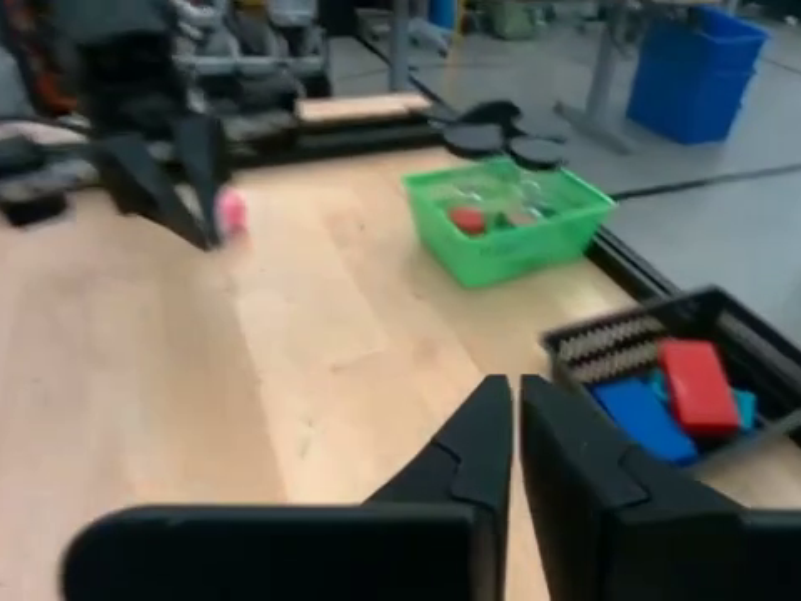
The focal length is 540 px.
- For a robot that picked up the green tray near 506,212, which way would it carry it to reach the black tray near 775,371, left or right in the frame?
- Right.
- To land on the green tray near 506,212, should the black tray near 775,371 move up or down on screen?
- Up.
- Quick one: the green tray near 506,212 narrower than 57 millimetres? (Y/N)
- N.
